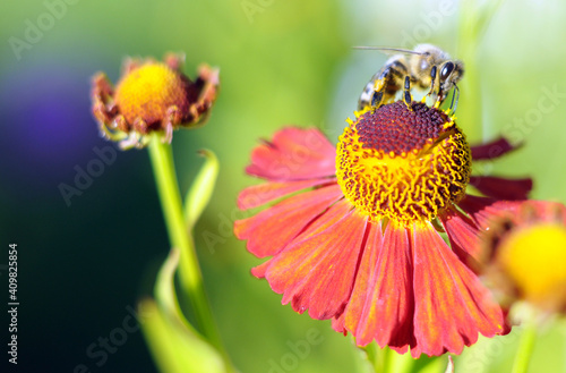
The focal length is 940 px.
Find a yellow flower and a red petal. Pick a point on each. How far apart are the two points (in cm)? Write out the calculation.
Yellow flower: at (152, 100), depth ≈ 12.8 cm
Red petal: at (384, 291), depth ≈ 11.0 cm
Gap across the image ≈ 3.8 cm
Depth gap = 12.8 - 11.0 = 1.8 cm
Total distance = √(gap across the image² + depth gap²) = √(3.8² + 1.8²) = 4.2 cm
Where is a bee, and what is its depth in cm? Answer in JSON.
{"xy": [413, 75], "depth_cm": 14.0}
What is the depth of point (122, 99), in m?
0.129
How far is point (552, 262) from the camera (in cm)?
9.0
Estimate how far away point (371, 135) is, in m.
0.118
